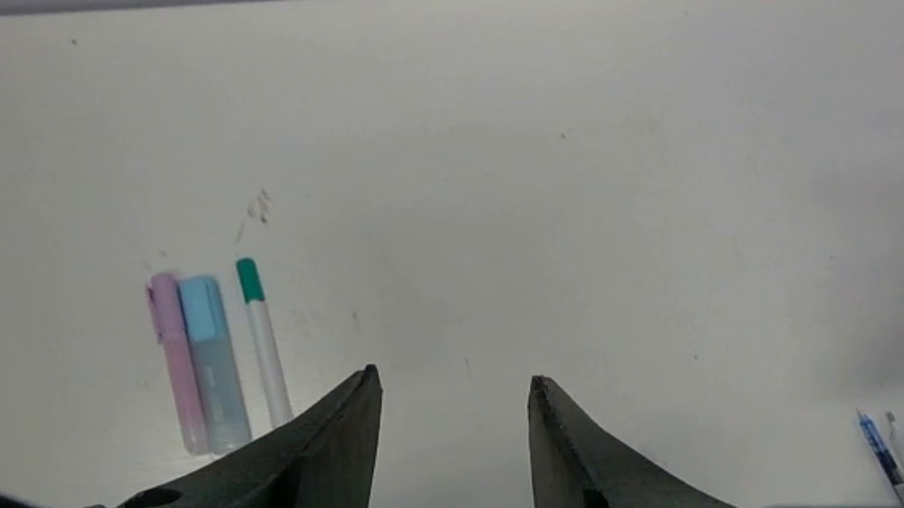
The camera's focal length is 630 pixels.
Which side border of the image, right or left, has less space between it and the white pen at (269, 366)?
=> left
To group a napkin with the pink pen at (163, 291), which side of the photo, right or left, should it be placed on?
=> left
